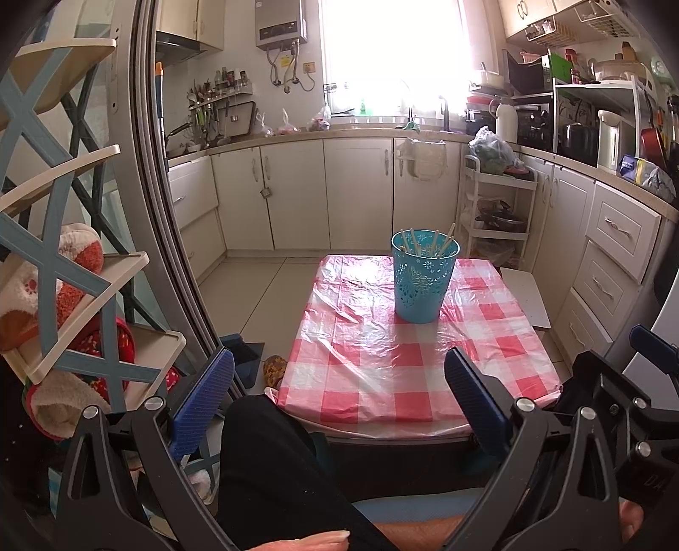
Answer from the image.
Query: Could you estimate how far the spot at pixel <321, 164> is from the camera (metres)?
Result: About 1.326 m
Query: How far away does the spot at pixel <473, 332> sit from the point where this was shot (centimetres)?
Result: About 46.6 cm
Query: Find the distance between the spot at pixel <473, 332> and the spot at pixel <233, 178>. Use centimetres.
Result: About 149.0 cm
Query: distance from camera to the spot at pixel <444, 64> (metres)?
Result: About 1.308 m
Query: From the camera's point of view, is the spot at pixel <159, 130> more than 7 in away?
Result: Yes
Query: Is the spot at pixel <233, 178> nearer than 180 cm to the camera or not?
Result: Yes
